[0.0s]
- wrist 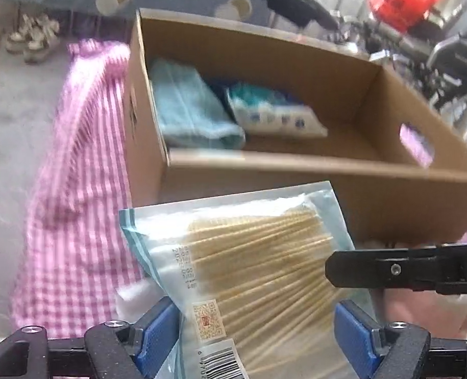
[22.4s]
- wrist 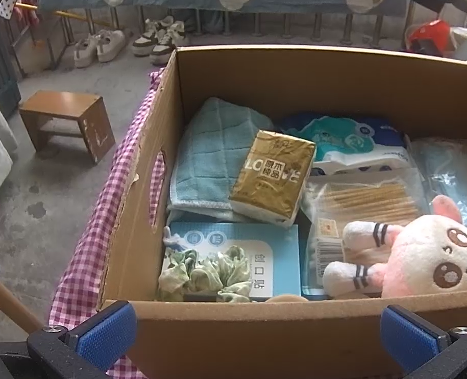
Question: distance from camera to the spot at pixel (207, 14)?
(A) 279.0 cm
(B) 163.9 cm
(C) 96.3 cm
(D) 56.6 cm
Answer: B

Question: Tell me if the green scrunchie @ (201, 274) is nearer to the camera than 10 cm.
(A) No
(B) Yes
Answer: A

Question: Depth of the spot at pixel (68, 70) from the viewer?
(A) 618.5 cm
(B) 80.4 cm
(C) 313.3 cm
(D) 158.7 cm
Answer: D

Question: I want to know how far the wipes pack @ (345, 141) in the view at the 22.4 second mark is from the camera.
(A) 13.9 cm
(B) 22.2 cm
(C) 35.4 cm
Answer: C

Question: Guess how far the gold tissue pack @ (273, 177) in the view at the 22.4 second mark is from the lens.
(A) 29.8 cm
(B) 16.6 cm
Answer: A

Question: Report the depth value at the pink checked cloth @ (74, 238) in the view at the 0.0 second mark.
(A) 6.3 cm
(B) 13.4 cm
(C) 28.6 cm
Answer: C

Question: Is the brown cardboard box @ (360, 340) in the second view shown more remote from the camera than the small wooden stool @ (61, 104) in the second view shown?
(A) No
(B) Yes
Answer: A

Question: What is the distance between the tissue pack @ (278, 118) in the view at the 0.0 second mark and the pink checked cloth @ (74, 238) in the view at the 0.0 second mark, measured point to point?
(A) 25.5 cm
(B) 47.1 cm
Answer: A

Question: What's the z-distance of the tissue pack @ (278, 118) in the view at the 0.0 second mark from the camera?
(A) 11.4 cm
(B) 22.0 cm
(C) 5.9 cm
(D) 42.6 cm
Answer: D

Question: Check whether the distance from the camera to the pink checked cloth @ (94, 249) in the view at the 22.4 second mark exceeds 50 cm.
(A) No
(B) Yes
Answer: A

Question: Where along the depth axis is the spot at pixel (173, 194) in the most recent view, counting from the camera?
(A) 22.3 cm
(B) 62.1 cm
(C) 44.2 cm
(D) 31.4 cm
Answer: D

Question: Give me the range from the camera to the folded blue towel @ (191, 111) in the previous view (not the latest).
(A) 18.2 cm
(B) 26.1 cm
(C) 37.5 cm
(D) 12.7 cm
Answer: C

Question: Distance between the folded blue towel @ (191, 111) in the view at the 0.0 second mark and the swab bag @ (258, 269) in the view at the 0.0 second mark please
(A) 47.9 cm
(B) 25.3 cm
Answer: B

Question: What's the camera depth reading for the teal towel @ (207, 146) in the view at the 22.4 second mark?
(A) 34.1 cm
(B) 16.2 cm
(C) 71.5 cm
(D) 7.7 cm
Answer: A

